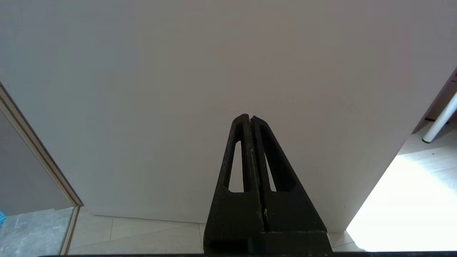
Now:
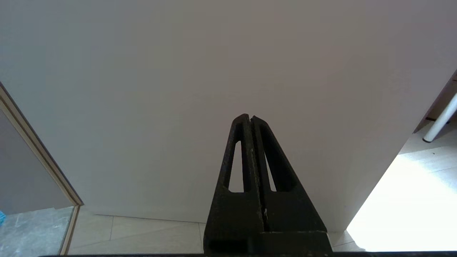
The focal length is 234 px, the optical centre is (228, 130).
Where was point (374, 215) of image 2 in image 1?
[374, 215]
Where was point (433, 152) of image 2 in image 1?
[433, 153]
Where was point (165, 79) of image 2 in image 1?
[165, 80]
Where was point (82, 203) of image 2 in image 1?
[82, 204]
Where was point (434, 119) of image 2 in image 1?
[433, 119]
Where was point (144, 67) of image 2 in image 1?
[144, 68]
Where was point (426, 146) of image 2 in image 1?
[426, 147]
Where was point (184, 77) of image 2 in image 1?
[184, 78]
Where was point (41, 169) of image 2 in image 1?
[41, 170]
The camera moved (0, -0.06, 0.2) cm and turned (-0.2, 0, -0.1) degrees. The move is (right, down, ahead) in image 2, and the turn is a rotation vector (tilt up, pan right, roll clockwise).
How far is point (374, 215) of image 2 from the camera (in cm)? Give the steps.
Same point in image 1: (374, 215)
Lens distortion: small
Without the rotation = (374, 215) rotated by (0.2, 0, 0.1) degrees = (374, 214)
Parallax in y = 214 - 215 = -1 px, too small to triangulate
Depth ≈ 90.8 cm
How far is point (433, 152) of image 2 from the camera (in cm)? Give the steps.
Same point in image 1: (433, 153)
Lens distortion: small
Without the rotation = (433, 153) rotated by (0.2, 0, 0.1) degrees = (433, 153)
Parallax in y = 153 - 152 = 1 px, too small to triangulate
Depth ≈ 114.9 cm
